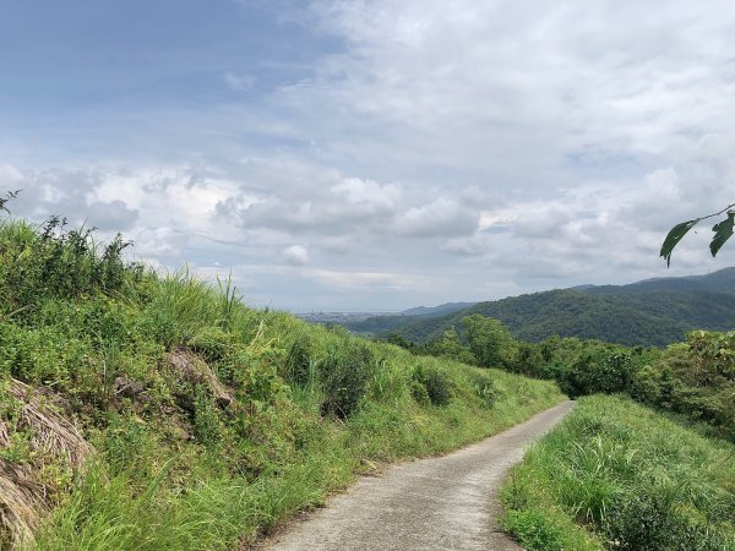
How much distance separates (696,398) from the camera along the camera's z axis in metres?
40.8

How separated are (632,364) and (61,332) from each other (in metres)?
54.1

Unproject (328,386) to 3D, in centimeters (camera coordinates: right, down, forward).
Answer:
(-81, 232, 1140)

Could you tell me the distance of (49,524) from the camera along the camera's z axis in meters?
3.99

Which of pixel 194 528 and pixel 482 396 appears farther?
pixel 482 396

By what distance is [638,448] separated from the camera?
1228 centimetres

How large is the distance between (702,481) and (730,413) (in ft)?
91.6

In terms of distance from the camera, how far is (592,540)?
6.56 m

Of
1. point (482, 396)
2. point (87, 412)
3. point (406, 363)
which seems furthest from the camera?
point (482, 396)

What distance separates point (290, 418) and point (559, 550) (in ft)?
15.0

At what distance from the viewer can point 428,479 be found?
938 cm

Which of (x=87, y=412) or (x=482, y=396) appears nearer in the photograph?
(x=87, y=412)

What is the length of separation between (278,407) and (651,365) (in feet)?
162

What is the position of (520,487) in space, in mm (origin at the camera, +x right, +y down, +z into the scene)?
(2197, 3061, 7855)

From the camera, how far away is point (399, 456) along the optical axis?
11453 mm

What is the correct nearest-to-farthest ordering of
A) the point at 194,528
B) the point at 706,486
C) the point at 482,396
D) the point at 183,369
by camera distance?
the point at 194,528 → the point at 183,369 → the point at 706,486 → the point at 482,396

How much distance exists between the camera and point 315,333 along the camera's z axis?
14.5 meters

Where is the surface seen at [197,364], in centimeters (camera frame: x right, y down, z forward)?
(-246, 129, 789)

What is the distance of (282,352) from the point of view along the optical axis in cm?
864

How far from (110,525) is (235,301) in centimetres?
615

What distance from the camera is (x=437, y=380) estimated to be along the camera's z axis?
17312 mm

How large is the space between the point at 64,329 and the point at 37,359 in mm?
1172
